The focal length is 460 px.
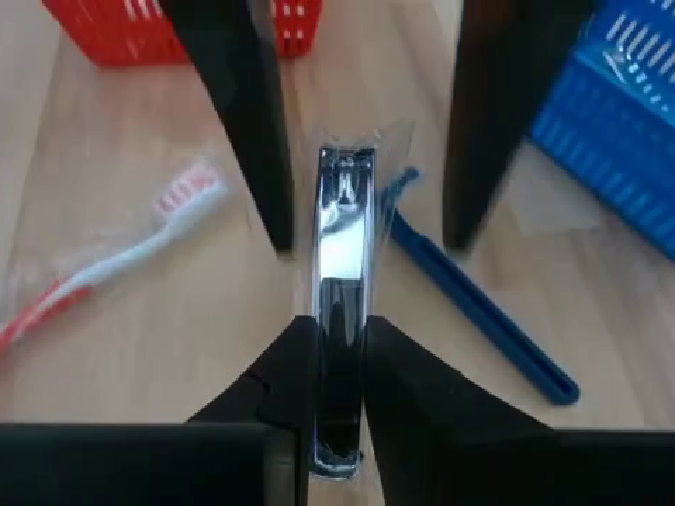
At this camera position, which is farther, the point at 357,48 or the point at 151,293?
the point at 357,48

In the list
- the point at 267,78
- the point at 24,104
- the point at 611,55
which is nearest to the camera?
the point at 267,78

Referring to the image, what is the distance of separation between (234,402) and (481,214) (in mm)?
71

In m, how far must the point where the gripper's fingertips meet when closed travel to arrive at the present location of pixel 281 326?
0.080

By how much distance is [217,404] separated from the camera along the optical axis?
0.064m

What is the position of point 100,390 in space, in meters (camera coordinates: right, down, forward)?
(-0.090, 0.052, 0.167)

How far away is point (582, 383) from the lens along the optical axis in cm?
18.2

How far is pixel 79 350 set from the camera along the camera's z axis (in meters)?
0.173

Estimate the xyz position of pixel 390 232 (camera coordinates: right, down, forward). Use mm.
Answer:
(23, -9, 207)

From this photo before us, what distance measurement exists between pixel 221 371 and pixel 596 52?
0.888ft

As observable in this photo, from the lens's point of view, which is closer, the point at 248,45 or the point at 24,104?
the point at 248,45

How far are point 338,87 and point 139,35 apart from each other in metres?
0.109

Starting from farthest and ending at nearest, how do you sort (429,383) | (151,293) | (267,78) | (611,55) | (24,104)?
1. (611,55)
2. (24,104)
3. (151,293)
4. (267,78)
5. (429,383)

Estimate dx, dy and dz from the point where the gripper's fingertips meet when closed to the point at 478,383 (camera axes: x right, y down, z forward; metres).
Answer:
(0.052, 0.031, 0.070)

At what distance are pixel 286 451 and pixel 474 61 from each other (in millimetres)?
91

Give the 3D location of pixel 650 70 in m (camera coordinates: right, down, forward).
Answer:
(0.171, -0.100, 0.262)

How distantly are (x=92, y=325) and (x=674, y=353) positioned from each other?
235 mm

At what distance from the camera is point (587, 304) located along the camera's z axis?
0.199 meters

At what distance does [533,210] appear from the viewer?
0.221m

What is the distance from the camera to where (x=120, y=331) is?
17.8 centimetres

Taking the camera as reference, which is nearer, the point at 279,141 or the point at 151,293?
the point at 279,141

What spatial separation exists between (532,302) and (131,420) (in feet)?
0.547

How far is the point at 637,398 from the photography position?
0.181m

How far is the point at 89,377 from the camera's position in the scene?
0.168 meters

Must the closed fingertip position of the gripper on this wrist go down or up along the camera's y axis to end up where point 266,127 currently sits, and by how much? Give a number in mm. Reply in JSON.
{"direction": "up", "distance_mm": 45}

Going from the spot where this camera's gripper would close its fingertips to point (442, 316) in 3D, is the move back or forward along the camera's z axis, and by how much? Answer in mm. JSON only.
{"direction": "forward", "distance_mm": 82}

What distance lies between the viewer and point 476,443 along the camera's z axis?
0.052 metres
